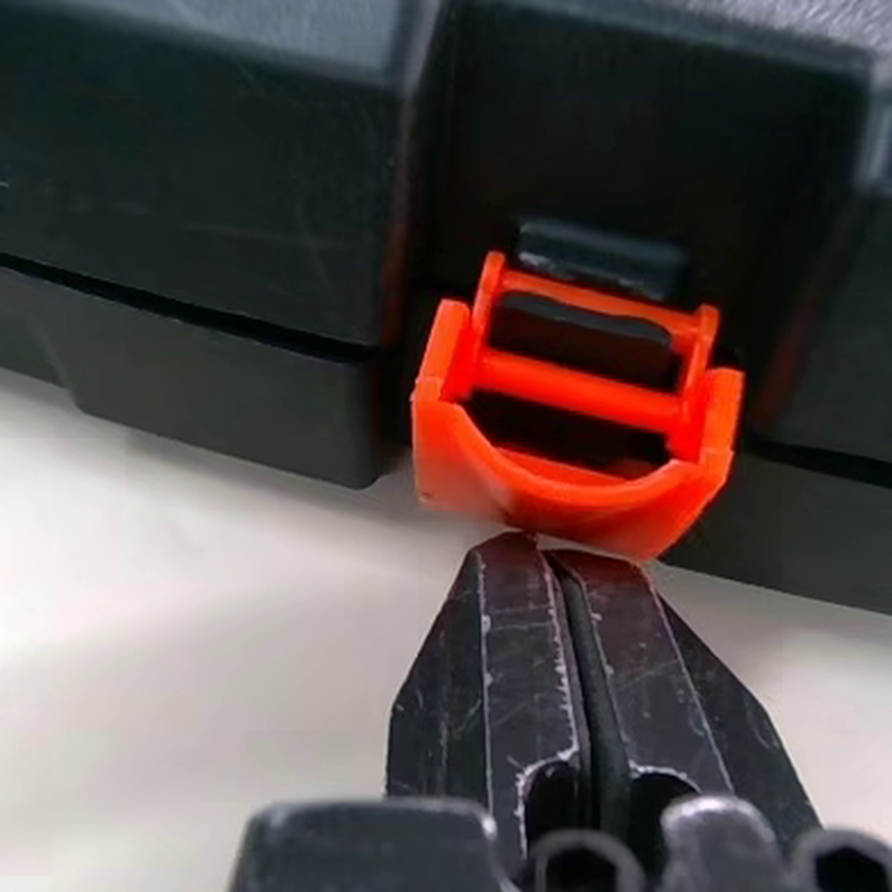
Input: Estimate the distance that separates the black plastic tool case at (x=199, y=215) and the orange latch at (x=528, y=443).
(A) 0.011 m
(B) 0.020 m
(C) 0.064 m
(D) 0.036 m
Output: (D)
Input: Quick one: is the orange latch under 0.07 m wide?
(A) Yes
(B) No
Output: (A)
